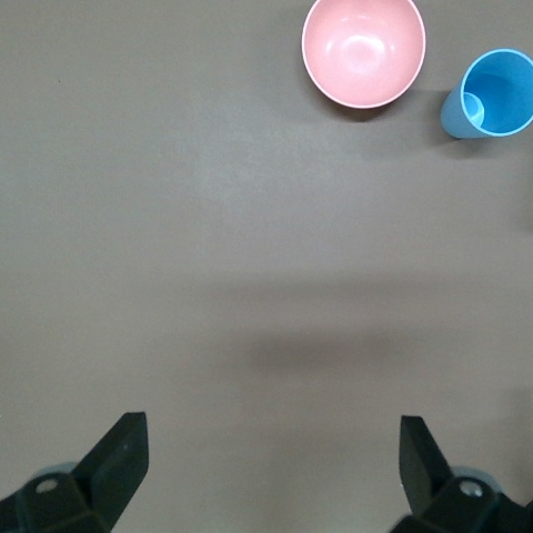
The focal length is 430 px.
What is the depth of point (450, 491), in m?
0.104
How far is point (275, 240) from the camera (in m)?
0.545
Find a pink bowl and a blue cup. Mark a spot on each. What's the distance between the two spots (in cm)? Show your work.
Pink bowl: pixel (363, 44), depth ~ 50.2 cm
Blue cup: pixel (496, 99), depth ~ 48.8 cm
Gap in the image plane ~ 16.6 cm
Depth gap = 50.2 - 48.8 = 1.4 cm
Straight-line distance = sqrt(gap in the image plane**2 + depth gap**2) = sqrt(16.6**2 + 1.4**2) = 16.7 cm
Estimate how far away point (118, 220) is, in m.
0.538
